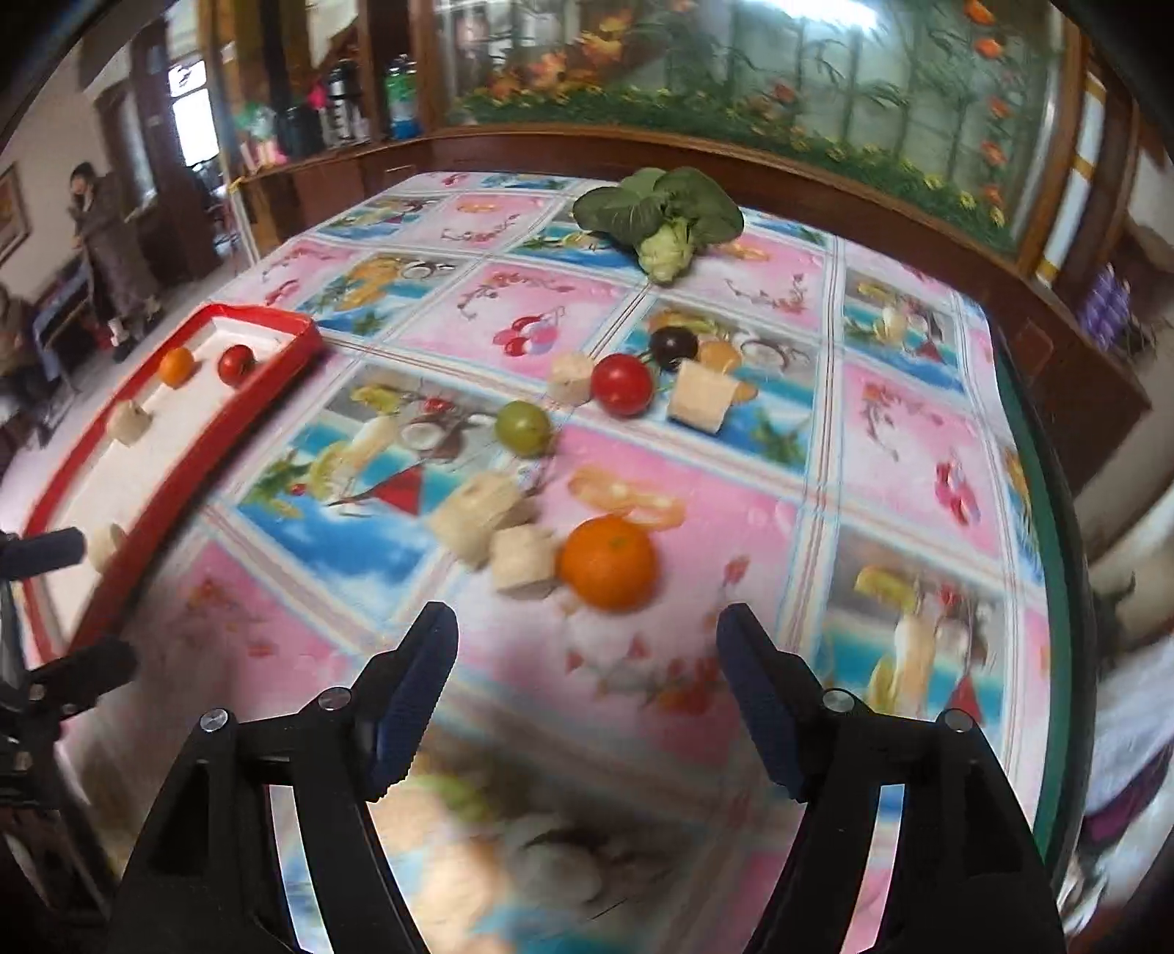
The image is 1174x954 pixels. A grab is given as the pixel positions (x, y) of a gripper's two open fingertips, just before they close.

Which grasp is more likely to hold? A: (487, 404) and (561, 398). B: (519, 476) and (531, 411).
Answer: B

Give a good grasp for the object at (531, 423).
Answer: [[486, 445], [565, 437]]

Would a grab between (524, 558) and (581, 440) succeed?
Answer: No

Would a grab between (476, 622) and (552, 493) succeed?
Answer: Yes

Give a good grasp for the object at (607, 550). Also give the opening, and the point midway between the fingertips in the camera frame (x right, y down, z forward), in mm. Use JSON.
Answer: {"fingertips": [[505, 629], [568, 514]], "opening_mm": 55, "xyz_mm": [-17, 31, 173]}

